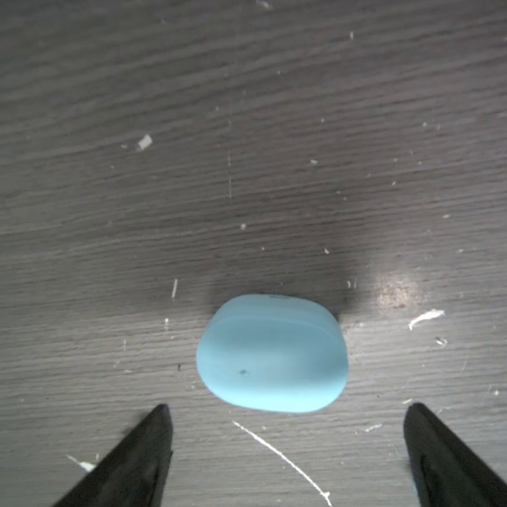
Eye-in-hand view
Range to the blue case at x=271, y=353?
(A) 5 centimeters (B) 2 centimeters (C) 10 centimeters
C
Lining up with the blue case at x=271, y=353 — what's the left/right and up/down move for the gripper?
Left: 1 centimeter / up: 1 centimeter
